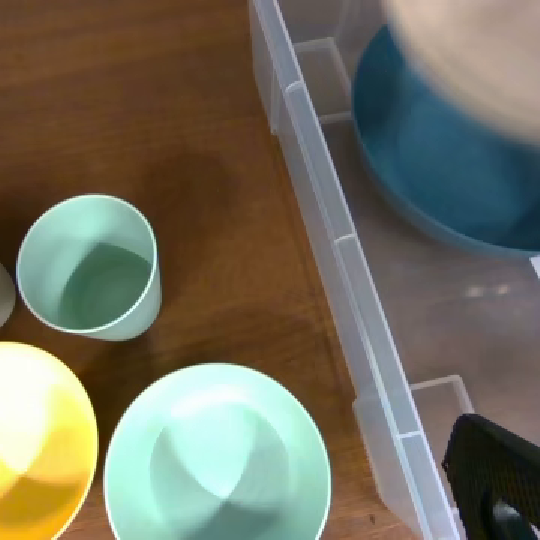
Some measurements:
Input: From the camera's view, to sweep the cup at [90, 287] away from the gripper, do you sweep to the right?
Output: no
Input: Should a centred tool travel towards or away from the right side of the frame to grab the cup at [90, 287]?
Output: away from
